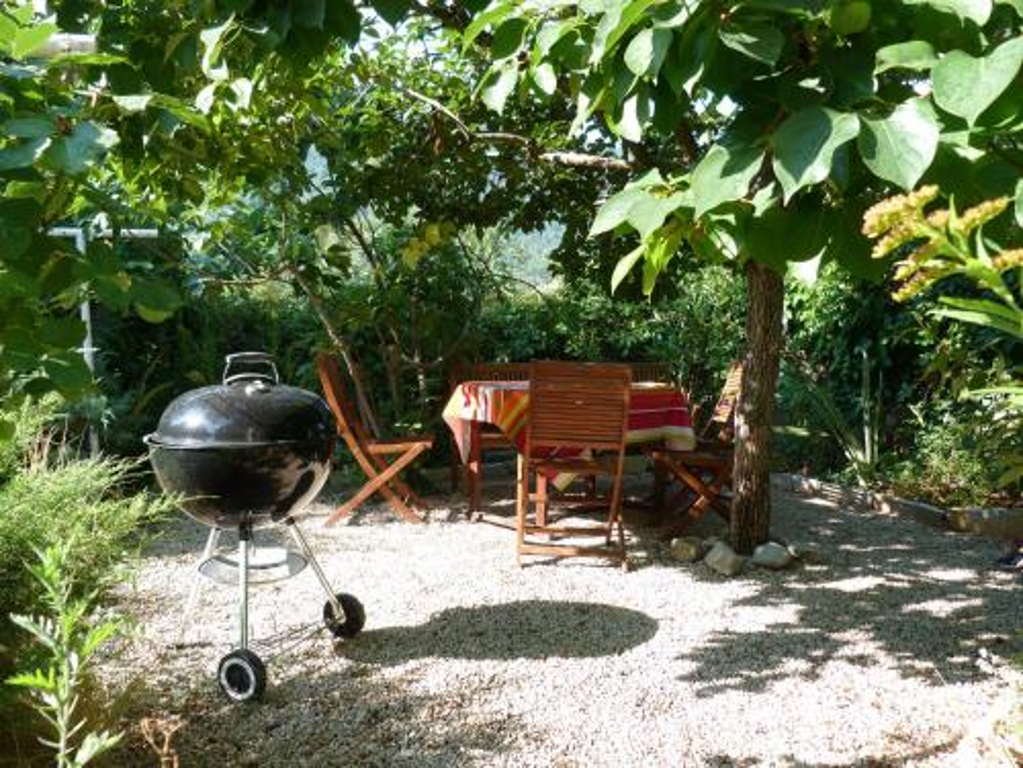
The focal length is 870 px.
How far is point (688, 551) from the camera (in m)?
4.891
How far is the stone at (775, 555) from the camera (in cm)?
468.8
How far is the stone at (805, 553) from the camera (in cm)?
489.5
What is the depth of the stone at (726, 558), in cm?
464.8
